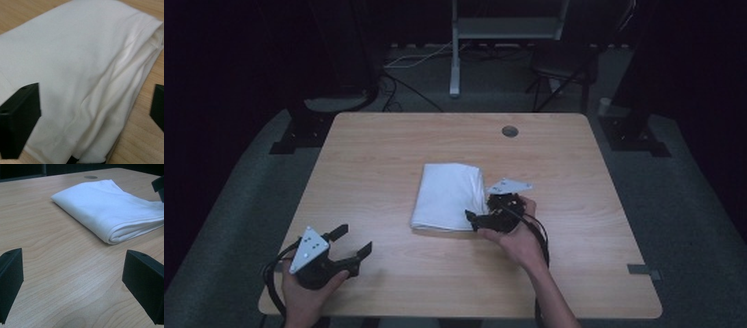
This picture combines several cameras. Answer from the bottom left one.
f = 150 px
pixel x=130, y=244 z-depth: 227 mm
closest to lens, pixel x=98, y=204 or pixel x=5, y=294: Pixel x=5, y=294
pixel x=117, y=192 range from camera: 325 mm
nearer the camera, pixel x=32, y=293 or pixel x=155, y=228: Pixel x=32, y=293
the cloth at pixel x=115, y=208 camera depth: 265 mm
d(pixel x=130, y=244, the cloth at pixel x=115, y=208): 75 mm
